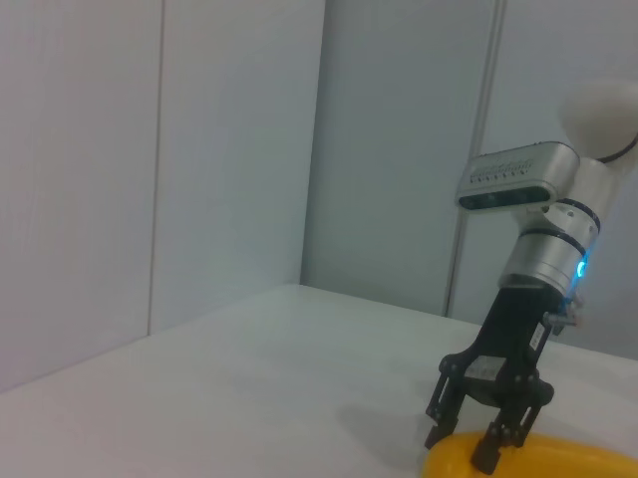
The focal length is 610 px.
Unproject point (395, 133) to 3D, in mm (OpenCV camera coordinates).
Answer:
(127, -166, 930)

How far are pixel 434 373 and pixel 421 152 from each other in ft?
1.235

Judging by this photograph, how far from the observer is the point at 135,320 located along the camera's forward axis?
0.652 metres

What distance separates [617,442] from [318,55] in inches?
26.09

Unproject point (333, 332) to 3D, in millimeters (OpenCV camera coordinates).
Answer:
(27, 115, 772)

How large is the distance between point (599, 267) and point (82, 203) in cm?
67.0

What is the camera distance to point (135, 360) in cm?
61.5

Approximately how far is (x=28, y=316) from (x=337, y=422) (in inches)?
11.04

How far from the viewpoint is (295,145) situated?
3.002 feet

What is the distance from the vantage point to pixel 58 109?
51.5cm

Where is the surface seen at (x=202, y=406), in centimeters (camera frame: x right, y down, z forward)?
(-9.6, 14.4, 53.3)

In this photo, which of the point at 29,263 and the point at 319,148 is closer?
the point at 29,263

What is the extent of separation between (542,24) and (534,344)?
0.562 metres

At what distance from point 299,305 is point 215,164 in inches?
9.88

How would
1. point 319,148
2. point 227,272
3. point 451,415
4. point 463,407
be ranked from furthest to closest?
point 319,148, point 227,272, point 463,407, point 451,415

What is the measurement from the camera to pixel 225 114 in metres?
0.735

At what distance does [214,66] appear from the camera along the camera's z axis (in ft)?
2.300

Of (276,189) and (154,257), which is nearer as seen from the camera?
(154,257)

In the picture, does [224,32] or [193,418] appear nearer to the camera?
[193,418]

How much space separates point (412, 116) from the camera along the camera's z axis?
36.07 inches

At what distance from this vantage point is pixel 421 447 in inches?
19.82

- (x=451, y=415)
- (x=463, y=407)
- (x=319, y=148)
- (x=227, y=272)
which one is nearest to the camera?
(x=451, y=415)

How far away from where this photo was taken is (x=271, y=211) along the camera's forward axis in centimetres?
88.1
